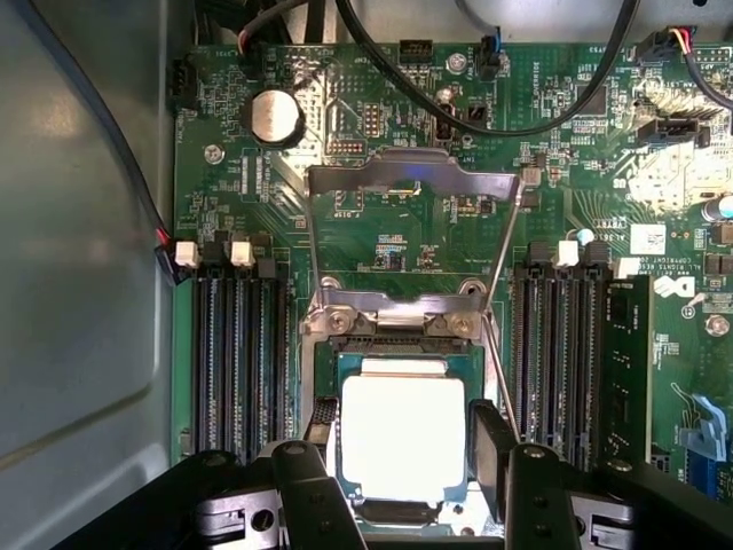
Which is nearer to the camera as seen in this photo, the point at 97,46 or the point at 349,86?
the point at 97,46

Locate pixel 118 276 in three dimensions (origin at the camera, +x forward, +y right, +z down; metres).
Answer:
(0.147, -0.081, -0.001)

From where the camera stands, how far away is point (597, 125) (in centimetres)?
17.1

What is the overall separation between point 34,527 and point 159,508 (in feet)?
0.20

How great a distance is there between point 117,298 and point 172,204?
49mm

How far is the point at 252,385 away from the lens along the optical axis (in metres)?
0.17

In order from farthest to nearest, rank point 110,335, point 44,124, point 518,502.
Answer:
point 110,335 > point 44,124 > point 518,502

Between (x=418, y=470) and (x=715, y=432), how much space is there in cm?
10.8

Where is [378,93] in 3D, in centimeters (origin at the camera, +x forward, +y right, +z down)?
(17.5, 0.5, -7.3)

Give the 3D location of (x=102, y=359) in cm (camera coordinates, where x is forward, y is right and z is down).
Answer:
(13.9, -8.2, 2.5)

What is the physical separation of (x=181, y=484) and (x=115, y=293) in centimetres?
8.0

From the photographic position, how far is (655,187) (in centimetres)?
17.1

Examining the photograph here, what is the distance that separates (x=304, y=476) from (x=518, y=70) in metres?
0.16

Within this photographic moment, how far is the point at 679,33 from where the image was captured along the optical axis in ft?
0.50

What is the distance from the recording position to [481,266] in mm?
174

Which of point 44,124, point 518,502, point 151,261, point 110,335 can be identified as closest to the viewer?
point 518,502

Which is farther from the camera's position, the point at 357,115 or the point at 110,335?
the point at 357,115

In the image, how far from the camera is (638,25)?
0.18 meters

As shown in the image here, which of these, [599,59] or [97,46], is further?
[599,59]

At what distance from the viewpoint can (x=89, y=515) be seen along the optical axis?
0.14 meters

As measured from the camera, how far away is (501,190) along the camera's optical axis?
12.6 cm

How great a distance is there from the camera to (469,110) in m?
0.16

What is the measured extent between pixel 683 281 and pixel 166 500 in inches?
7.30
